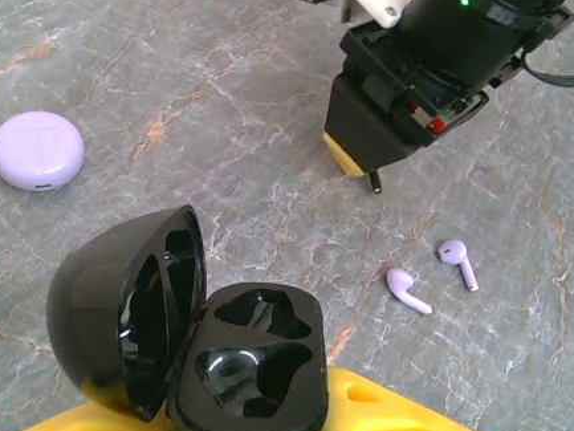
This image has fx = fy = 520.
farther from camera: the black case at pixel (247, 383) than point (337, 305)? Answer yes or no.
No
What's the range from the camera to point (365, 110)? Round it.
Around 0.29 metres
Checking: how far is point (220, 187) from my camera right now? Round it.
Around 0.32 metres
